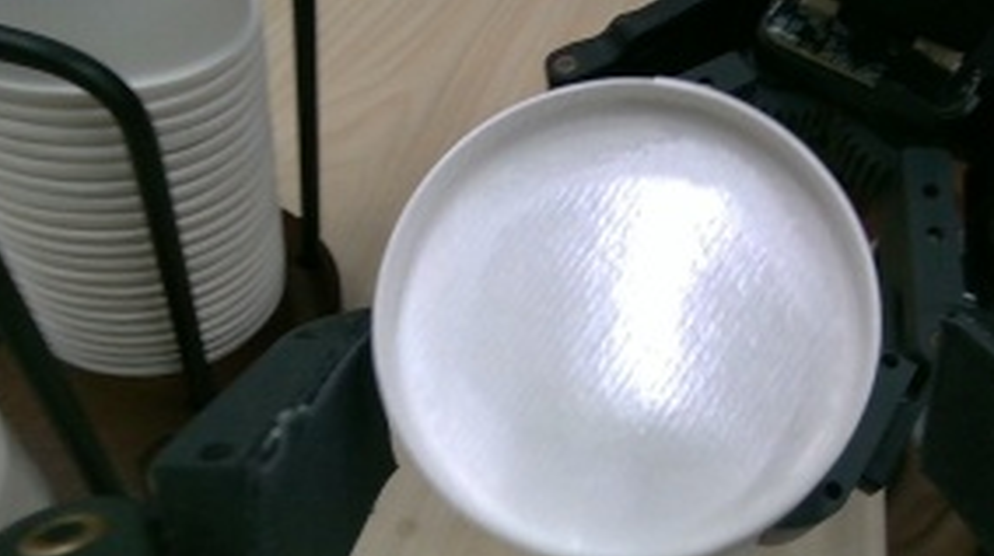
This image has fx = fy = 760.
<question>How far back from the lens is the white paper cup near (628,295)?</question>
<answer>~0.09 metres.</answer>
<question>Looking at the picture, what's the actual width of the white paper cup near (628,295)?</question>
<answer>~0.06 metres.</answer>
